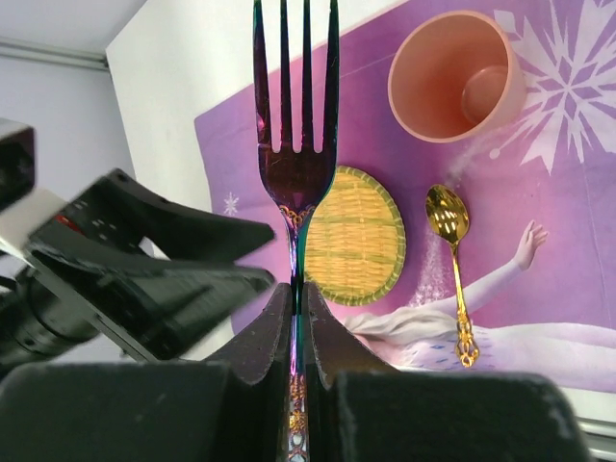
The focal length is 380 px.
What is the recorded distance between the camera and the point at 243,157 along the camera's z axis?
58.8 centimetres

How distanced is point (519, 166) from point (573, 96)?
69mm

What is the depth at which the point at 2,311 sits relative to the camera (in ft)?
0.767

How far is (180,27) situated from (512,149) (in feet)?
1.870

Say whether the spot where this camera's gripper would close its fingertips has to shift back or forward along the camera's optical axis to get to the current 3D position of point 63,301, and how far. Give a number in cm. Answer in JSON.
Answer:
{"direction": "forward", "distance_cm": 7.4}

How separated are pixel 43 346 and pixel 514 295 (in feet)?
1.307

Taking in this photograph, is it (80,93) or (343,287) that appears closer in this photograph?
(343,287)

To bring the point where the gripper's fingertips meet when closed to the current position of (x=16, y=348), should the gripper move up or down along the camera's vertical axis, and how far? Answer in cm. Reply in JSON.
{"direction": "down", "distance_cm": 5.2}

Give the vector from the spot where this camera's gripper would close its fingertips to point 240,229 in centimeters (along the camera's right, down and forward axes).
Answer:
(-4.4, -2.3, 11.6)

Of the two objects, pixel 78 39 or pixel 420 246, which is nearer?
pixel 420 246

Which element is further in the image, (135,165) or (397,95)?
(135,165)

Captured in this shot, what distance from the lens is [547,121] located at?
1.085 feet

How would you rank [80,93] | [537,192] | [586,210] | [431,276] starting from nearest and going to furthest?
[586,210] < [537,192] < [431,276] < [80,93]

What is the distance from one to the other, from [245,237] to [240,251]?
0.013 meters

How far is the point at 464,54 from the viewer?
32.0 centimetres

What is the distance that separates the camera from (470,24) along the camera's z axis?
0.859 ft

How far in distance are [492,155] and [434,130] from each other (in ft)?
0.333

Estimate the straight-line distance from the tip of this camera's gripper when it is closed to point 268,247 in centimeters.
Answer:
43.9

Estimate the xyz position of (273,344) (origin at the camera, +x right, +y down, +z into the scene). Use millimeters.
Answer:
(-8, 25, 85)

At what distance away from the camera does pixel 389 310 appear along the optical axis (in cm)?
46.9

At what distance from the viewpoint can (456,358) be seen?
1.394ft

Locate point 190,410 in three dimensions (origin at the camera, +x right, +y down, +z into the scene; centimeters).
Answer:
(-1.0, 1.5, 3.1)

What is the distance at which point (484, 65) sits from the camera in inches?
13.82

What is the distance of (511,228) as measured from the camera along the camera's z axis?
14.36 inches

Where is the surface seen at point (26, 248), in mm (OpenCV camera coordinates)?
(-140, 7, 186)

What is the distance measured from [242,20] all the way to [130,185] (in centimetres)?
40.2

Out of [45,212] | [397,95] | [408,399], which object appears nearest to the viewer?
[408,399]
